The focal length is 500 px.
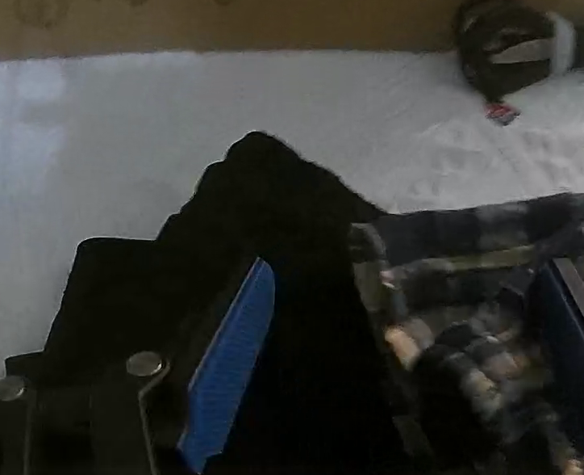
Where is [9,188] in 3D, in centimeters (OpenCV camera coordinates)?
(-13.0, -1.5, 19.9)

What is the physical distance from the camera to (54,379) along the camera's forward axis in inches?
5.56

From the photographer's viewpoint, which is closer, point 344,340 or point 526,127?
point 344,340

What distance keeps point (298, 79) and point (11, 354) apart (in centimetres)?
17.6

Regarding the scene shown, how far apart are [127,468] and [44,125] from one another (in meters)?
0.200

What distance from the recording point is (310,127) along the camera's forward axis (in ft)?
0.704

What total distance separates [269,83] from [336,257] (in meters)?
0.117

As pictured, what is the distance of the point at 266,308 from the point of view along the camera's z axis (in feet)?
0.389

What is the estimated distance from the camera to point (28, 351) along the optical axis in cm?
16.3

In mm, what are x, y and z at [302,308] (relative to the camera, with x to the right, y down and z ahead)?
(3, 20, 138)

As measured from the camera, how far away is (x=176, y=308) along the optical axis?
0.142 meters

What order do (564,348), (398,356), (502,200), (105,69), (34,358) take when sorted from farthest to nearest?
(105,69) → (502,200) → (34,358) → (398,356) → (564,348)

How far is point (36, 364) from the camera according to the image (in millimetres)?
148

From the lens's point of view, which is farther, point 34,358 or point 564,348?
point 34,358

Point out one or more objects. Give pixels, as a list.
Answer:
- dark garment [264,253]

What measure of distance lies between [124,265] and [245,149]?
5.6cm

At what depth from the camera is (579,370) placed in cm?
8.0

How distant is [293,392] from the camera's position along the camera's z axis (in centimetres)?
13.0
